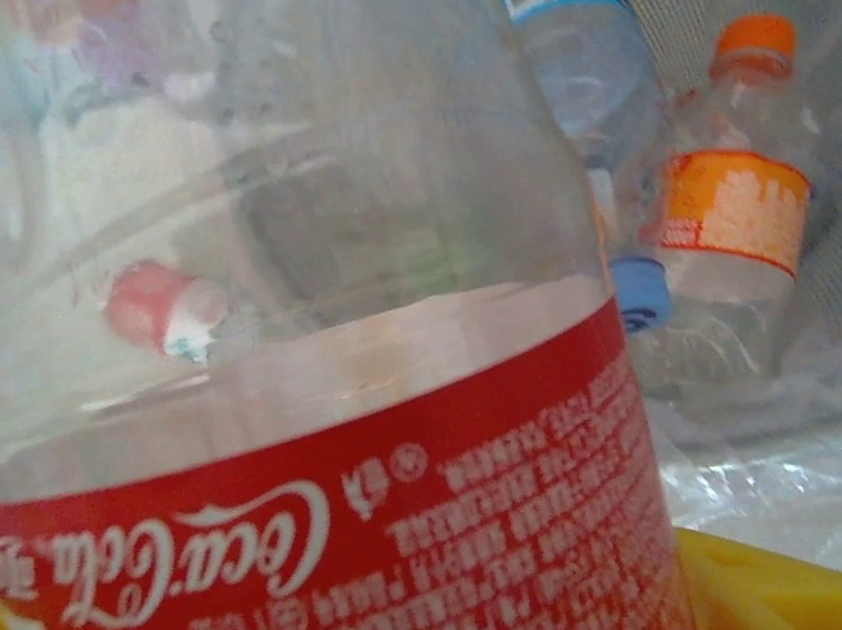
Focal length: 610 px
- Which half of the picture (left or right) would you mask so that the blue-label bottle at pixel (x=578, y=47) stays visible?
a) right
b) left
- b) left
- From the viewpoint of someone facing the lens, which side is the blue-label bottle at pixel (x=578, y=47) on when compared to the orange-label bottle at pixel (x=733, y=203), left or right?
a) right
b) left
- a) right
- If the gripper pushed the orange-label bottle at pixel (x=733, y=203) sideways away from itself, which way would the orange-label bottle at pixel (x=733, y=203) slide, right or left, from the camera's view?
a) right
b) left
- a) right
